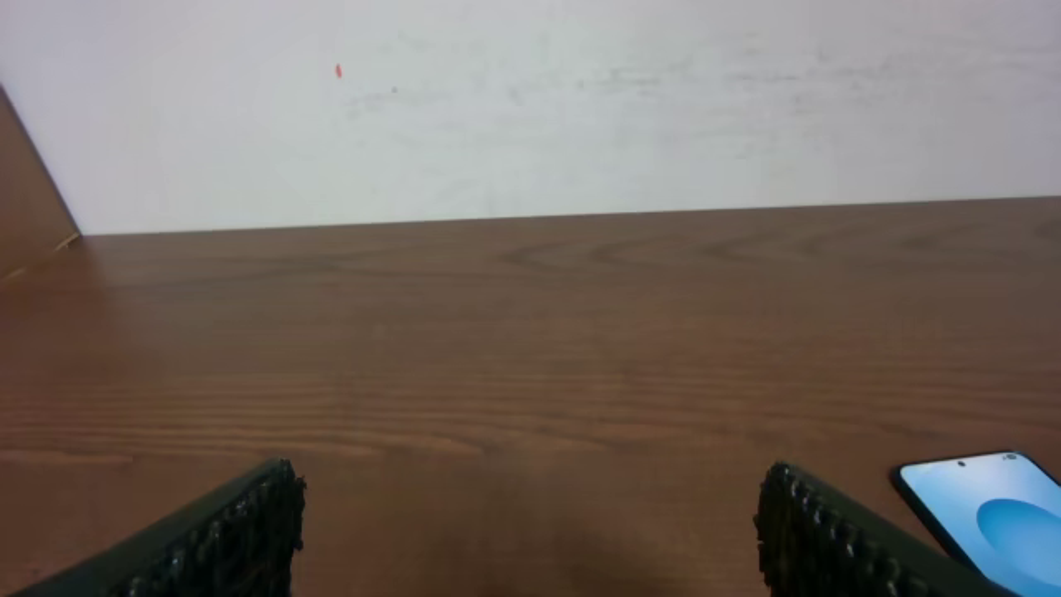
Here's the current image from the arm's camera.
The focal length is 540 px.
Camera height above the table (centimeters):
24.3
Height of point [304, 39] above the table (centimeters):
19.6
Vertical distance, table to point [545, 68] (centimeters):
15.8
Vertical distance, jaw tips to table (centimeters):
16.5
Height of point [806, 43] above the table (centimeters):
17.1
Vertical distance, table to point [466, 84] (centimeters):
14.6
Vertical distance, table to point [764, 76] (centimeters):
14.2
